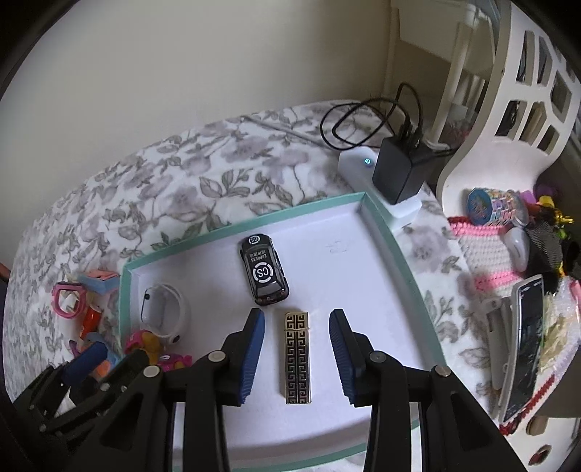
Would the flat gold-and-black patterned lighter-shaped bar make it through a 4 cm-wide passage? Answer in JSON.
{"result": true}
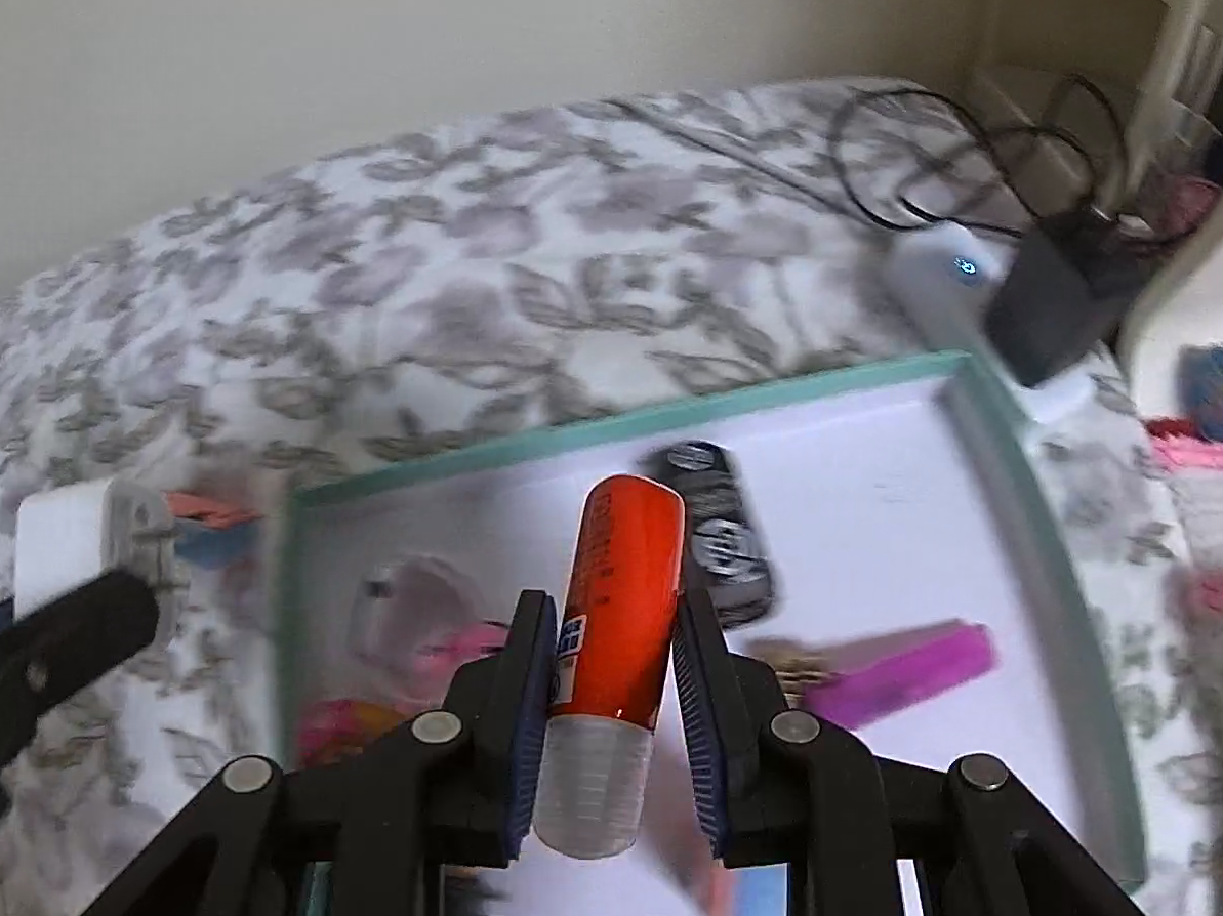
Would the orange glue stick make it through a 4.4 cm-wide passage? Answer in JSON.
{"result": true}
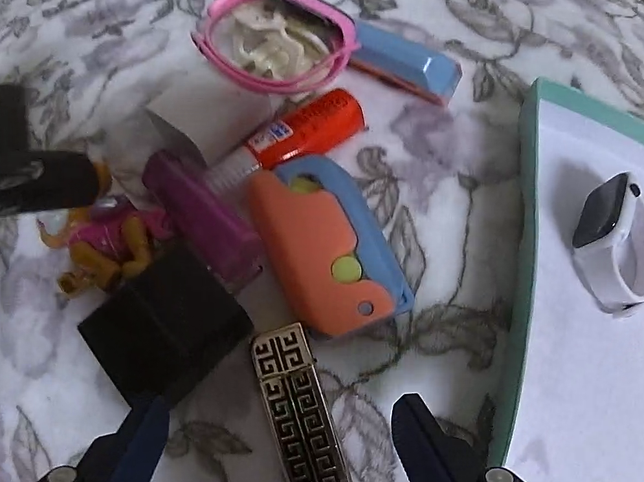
Would the orange-and-blue toy make it through a 2.9 cm-wide passage? Answer in JSON.
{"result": false}
